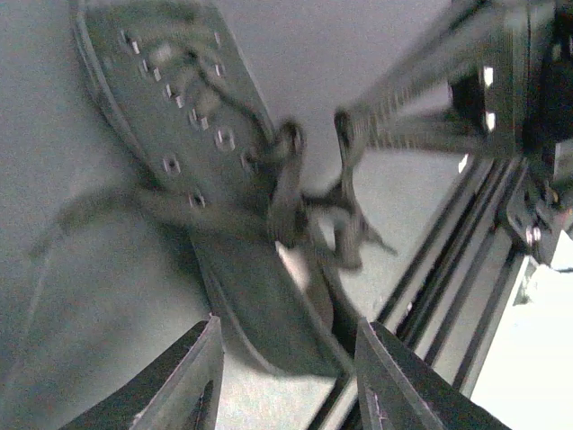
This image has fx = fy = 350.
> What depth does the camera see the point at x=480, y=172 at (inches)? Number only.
13.1
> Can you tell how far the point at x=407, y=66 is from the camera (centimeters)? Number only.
15.9
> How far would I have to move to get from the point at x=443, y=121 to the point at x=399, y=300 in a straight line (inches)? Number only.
5.2
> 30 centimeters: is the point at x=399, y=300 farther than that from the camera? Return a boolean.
false
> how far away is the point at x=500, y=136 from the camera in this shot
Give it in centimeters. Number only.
15.5
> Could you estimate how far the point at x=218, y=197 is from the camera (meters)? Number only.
0.154
